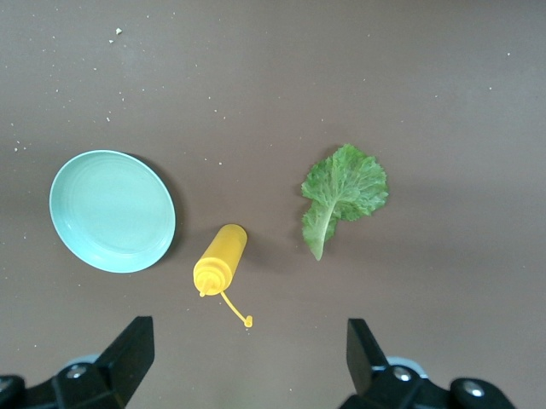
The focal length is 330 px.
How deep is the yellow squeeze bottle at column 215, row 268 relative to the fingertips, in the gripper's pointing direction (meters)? roughly 0.219 m
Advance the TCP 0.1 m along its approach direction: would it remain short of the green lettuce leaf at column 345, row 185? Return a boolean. true
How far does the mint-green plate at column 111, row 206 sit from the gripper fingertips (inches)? roughly 17.4 in
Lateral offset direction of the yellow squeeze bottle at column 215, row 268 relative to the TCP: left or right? left
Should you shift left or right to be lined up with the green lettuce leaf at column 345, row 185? right
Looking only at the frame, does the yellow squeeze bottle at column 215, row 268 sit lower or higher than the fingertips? higher
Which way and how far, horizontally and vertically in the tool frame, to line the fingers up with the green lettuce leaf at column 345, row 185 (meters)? right: 0.116 m, up: 0.053 m
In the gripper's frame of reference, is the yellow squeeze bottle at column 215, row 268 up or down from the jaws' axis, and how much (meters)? down: 0.039 m
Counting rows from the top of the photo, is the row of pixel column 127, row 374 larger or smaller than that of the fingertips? larger
